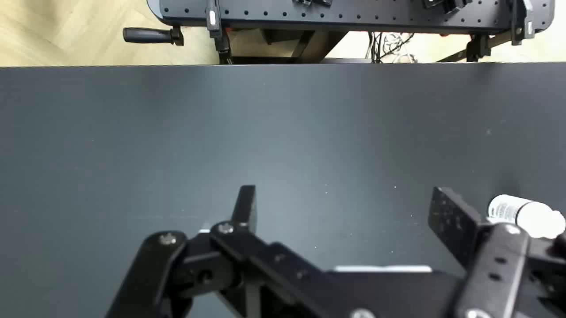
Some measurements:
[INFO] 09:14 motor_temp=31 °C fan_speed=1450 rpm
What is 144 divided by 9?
144 divided by 9 is 16.
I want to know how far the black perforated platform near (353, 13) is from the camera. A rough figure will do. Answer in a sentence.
The black perforated platform near (353, 13) has a depth from the camera of 54 cm.
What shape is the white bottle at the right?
Roughly cylindrical
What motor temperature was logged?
The logged motor temperature was 31 °C.
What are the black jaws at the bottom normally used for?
They are normally used for gripping and picking up objects.
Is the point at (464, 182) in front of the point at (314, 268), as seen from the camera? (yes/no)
no
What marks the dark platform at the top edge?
Rows of small round holes
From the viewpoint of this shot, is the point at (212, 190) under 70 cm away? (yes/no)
yes
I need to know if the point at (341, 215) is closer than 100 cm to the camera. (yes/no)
yes
